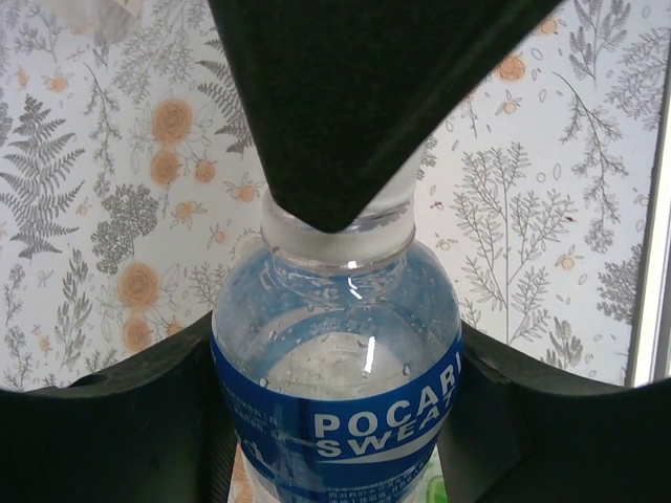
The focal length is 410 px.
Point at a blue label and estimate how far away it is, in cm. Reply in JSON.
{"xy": [362, 450], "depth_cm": 8.2}
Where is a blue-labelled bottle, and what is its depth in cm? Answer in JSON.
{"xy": [337, 327], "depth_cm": 8.2}
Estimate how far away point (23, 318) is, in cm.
38.2
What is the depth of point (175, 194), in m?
0.35
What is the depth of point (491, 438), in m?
0.08
